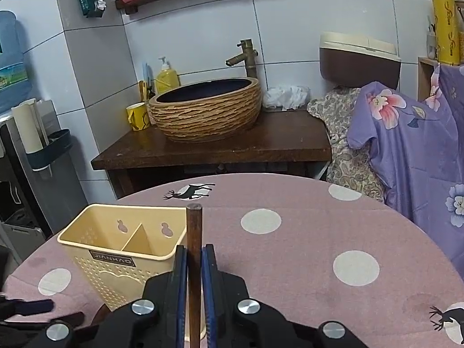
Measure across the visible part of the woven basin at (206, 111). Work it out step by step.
Physical size: about 34.3 cm
Opposite edges: (154, 120), (260, 102)
Size in the image = sqrt((260 - 154)^2 + (120 - 102)^2) = 108 px
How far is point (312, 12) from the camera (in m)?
0.852
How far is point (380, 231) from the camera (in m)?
0.368
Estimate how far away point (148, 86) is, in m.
1.169
